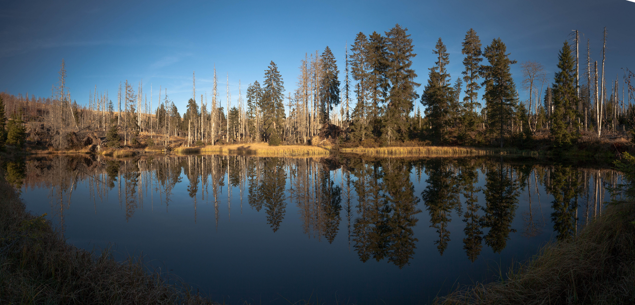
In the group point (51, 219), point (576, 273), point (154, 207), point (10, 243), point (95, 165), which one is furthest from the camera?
point (95, 165)

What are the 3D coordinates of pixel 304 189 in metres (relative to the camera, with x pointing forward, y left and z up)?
(12.57, 0.58, -1.64)

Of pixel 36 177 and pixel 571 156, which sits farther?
pixel 571 156

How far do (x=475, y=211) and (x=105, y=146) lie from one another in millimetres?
43132

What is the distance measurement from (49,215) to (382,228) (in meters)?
9.43

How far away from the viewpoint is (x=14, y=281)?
306 cm

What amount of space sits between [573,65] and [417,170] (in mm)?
24751

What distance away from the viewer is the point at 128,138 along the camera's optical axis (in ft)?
154

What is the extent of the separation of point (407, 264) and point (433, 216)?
325cm

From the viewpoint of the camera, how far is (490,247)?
18.7 ft

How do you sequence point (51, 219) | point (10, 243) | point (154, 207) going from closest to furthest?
1. point (10, 243)
2. point (51, 219)
3. point (154, 207)

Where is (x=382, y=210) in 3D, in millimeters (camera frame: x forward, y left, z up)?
(8414, -1894, -1692)

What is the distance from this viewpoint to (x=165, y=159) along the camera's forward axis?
2928 centimetres

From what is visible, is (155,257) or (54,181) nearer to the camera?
(155,257)

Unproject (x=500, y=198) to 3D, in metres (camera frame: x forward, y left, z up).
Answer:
(9.59, -6.10, -1.55)

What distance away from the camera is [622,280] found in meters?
2.98

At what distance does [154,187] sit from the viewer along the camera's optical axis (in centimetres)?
1326

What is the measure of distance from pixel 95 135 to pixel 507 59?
52.8 meters

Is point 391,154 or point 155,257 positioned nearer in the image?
point 155,257

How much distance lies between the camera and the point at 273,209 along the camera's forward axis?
9.27 metres

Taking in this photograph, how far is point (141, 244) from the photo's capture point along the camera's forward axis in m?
6.17

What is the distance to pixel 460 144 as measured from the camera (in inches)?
1399

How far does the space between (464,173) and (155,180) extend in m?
16.6
